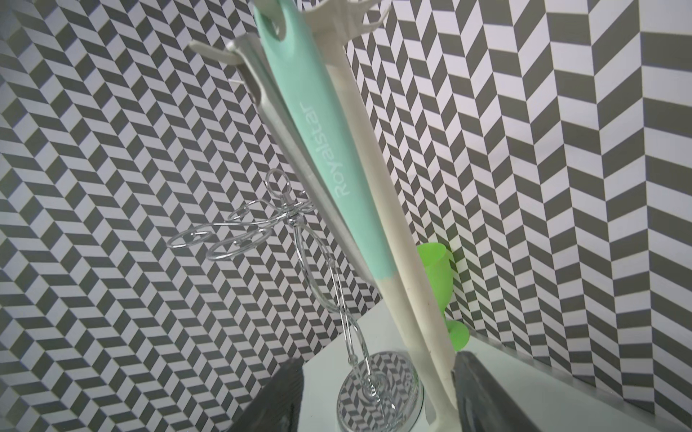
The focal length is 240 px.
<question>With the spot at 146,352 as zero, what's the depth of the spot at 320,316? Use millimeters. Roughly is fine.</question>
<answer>168</answer>
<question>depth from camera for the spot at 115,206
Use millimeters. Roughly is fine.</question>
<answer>393</answer>
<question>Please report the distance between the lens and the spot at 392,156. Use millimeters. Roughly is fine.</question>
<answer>428</answer>
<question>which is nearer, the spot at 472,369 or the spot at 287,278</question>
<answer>spot at 472,369</answer>
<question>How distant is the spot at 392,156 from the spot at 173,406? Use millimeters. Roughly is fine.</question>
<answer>614</answer>
